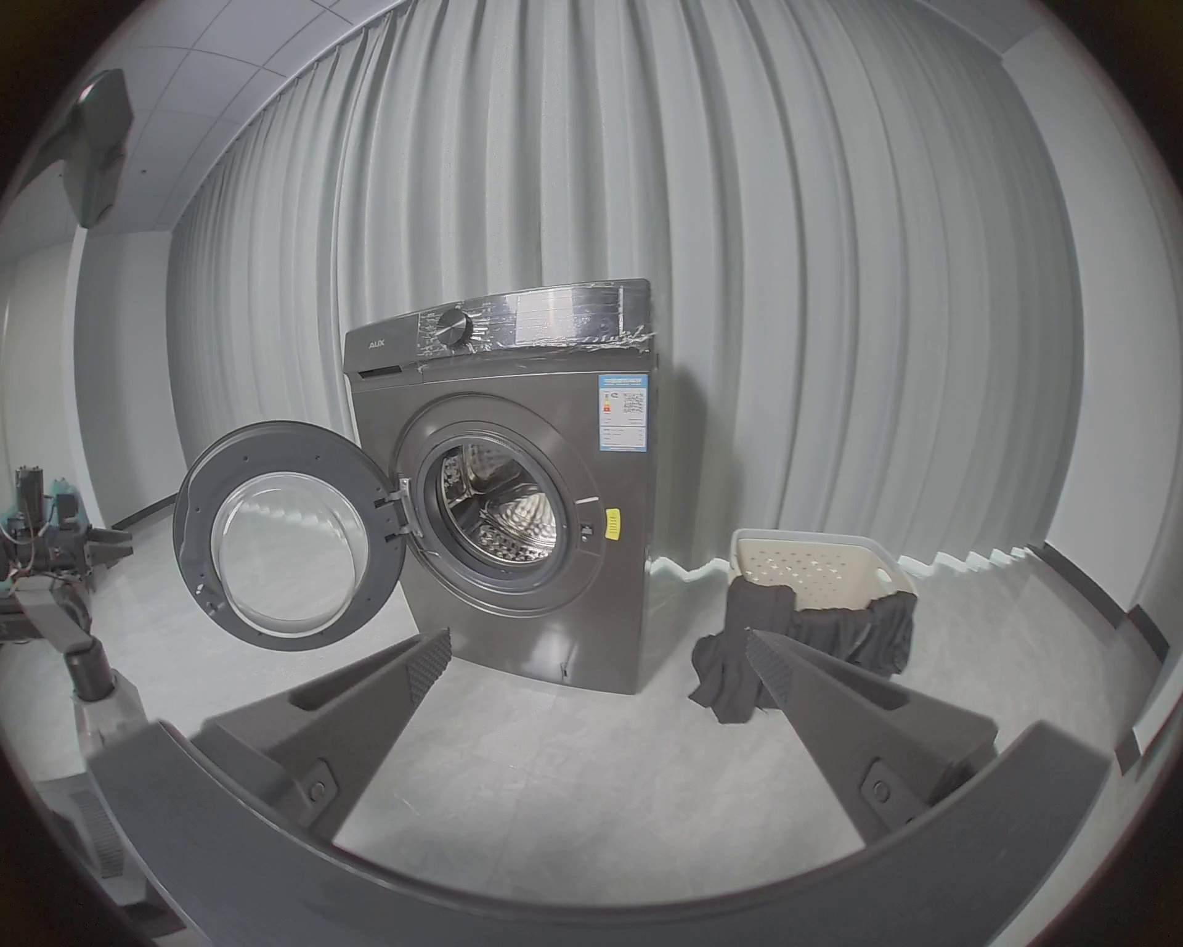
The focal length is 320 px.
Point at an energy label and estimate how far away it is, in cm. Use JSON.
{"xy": [621, 405], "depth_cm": 44.7}
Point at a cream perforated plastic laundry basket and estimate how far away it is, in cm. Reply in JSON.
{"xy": [832, 570], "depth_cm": 67.3}
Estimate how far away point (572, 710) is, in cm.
63.9
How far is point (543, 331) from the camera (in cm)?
42.8
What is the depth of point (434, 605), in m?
0.695
